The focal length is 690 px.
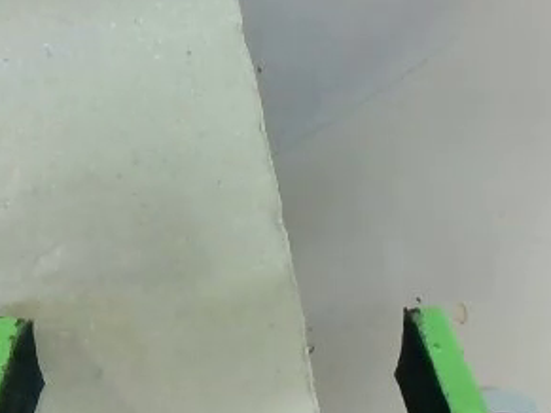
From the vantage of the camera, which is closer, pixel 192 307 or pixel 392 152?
pixel 192 307

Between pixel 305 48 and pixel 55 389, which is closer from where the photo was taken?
pixel 55 389

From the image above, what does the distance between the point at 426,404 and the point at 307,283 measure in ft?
0.503

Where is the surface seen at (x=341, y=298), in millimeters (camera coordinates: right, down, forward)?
(29, 40, 293)

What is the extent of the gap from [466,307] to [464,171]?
6.7 cm

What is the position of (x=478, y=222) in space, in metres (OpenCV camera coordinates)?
(0.094, 0.009, 0.308)

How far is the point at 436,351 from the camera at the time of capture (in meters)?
0.136

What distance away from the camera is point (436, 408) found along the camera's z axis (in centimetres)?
12.8

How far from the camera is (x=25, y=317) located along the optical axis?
15.0 cm

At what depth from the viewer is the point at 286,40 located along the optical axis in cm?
25.8

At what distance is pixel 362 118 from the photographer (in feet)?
0.906

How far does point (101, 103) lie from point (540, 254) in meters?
0.252

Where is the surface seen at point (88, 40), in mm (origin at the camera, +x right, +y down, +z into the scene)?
(-41, -36, 144)

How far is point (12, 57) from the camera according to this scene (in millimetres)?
137

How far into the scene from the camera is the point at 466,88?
289mm

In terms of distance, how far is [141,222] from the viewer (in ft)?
0.518

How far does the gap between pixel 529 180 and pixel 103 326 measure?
0.227 metres

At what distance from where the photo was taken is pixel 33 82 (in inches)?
5.51

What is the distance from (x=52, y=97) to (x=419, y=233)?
7.70 inches

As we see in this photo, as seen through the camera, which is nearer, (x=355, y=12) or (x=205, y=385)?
(x=205, y=385)

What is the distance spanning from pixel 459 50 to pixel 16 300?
8.40 inches
